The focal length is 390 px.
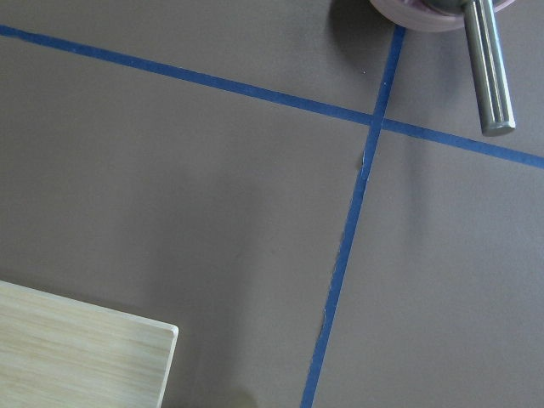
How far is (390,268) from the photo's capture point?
36.0cm

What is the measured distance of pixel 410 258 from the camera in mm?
361

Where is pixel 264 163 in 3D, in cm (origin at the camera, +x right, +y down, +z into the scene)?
(-0.8, -3.6, 36.4)

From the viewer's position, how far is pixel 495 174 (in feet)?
1.189

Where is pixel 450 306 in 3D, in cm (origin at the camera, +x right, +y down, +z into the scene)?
(16.2, 9.5, 35.9)

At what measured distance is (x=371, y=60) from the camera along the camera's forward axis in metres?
0.366

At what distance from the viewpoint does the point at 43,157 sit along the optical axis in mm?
365

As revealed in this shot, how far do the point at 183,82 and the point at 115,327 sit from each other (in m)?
0.231

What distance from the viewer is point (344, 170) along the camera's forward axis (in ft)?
1.191

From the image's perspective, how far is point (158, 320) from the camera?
0.360m

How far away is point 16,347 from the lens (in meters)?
0.346

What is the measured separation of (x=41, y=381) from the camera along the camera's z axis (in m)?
0.347

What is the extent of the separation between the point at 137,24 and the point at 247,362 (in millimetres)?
330

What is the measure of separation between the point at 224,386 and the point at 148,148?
22.9 cm

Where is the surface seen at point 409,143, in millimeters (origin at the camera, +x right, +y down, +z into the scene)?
(126, -55, 363)

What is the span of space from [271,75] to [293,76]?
2.1cm

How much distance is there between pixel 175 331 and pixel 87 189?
154 mm

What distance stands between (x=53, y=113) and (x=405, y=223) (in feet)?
1.123
